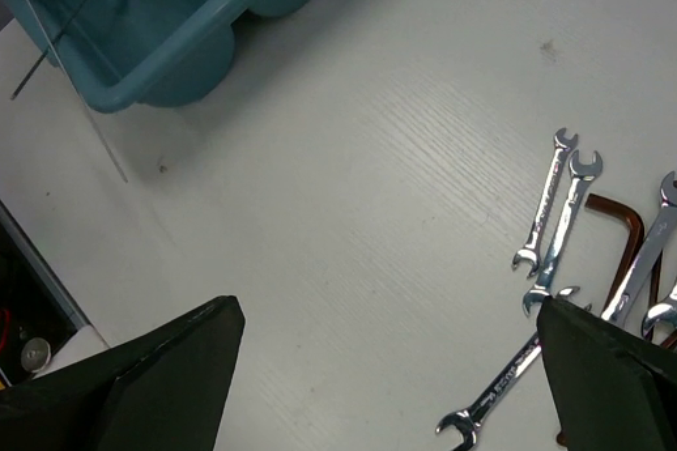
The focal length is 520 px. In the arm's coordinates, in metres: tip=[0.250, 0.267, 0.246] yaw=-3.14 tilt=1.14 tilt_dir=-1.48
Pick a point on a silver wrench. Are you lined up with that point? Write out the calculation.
Silver wrench: pixel (676, 310)
Going straight down, the gripper lands at: (453, 351)
Gap right in the picture ≈ 0.153 m
Gap up in the picture ≈ 0.025 m
Picture right, in the arm's axes = (cos(yaw), sin(yaw)) = (cos(-3.14), sin(-3.14)) = (-1.000, -0.002)
Picture up, in the arm's axes = (-sin(yaw), cos(yaw)) = (0.002, -1.000)
Move = gap right × picture right + gap up × picture up = 0.153 × (-1.000, -0.002) + 0.025 × (0.002, -1.000) = (-0.153, -0.025) m
New position = tip + move = (0.250, 0.267) + (-0.153, -0.025) = (0.097, 0.242) m
Length of the move = √((-0.153)² + (-0.025)²) = 0.155 m
Lined up (within 0.02 m)? 0.155 ≥ 0.02, so no
